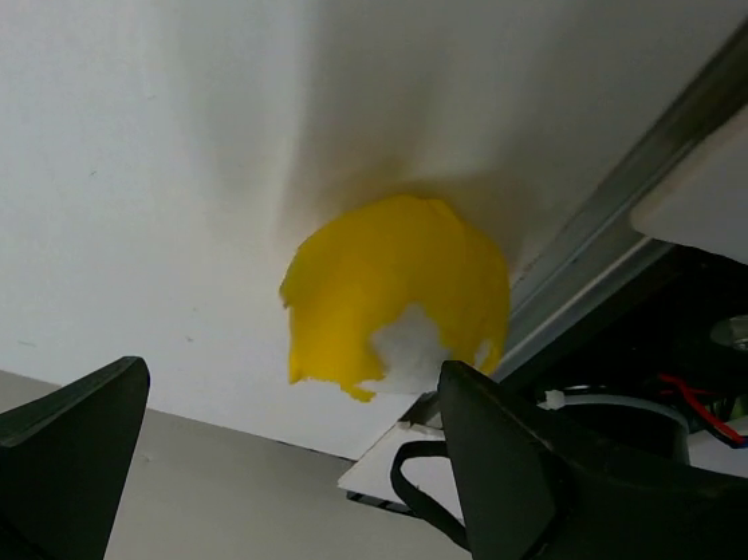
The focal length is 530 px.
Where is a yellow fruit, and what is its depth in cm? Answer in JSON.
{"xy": [394, 276], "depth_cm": 14.3}
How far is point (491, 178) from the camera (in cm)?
15.2
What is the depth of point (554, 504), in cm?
7.8
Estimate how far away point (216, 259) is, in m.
0.219
